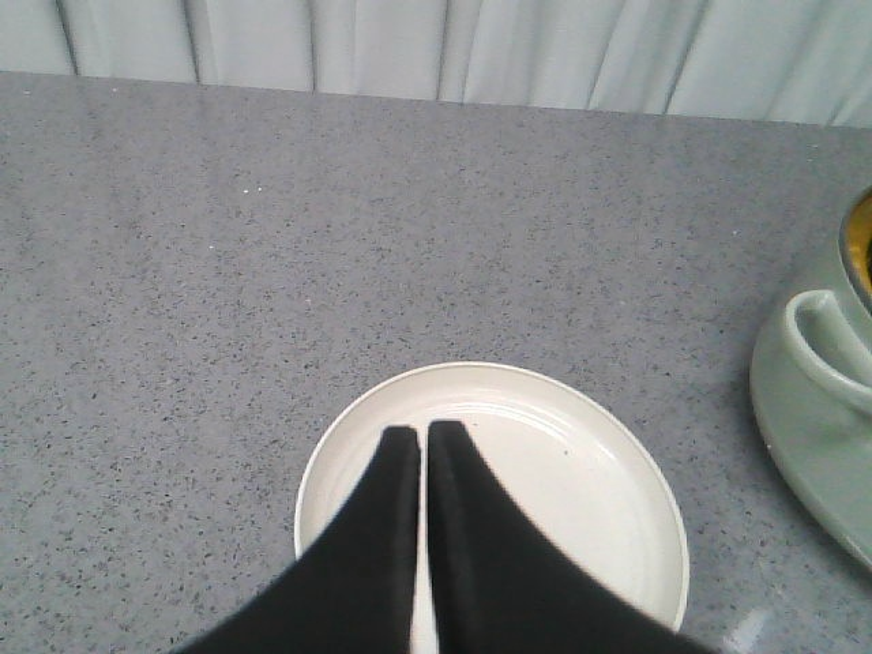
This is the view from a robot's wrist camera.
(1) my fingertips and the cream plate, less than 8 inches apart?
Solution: no
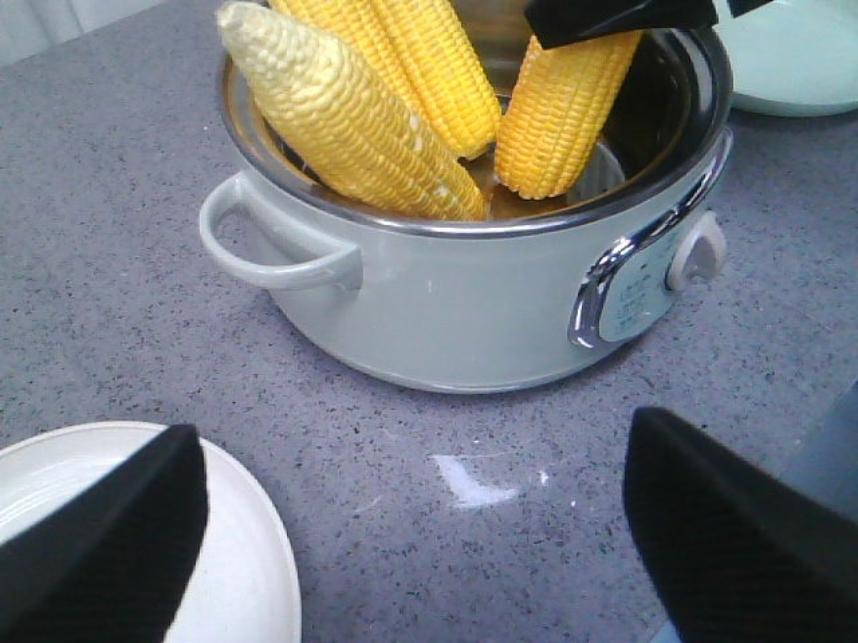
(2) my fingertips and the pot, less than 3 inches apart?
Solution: no
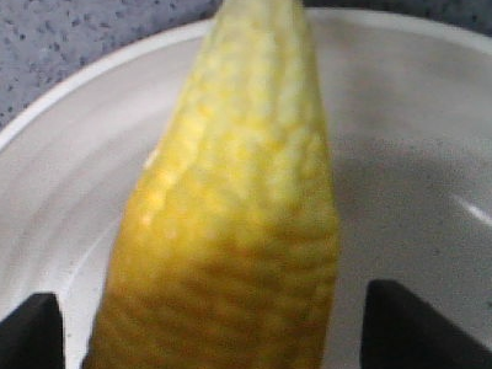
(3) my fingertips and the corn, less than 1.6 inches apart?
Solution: yes
